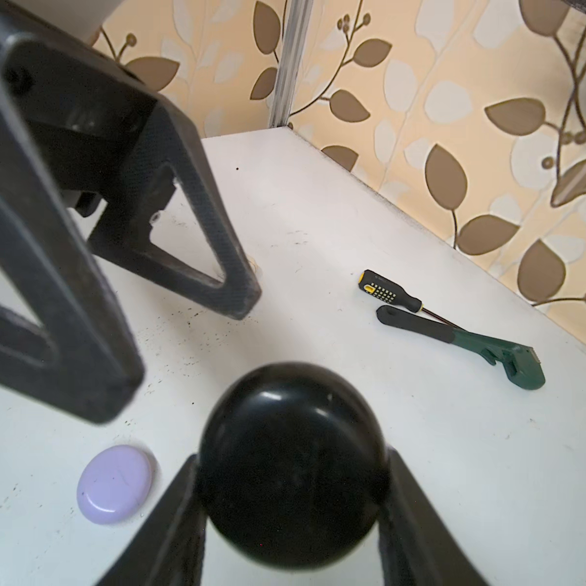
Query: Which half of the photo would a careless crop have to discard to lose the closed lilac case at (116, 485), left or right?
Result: left
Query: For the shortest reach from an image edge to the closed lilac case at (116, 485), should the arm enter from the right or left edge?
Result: left
